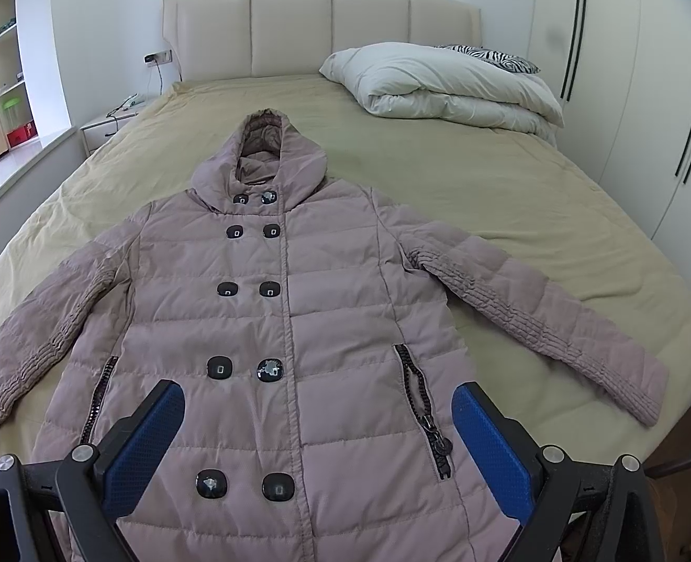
Operator: What is the distance between the camera and pixel column 452, row 364? No need to be exact.
Robot: Maybe 346 millimetres.
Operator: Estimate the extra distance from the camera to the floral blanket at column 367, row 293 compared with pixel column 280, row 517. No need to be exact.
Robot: This image doesn't seem to have a floral blanket in it.
Operator: At which pixel can you see a black pocket zipper, and how far away, in millimetres?
Robot: column 425, row 417, 302 millimetres
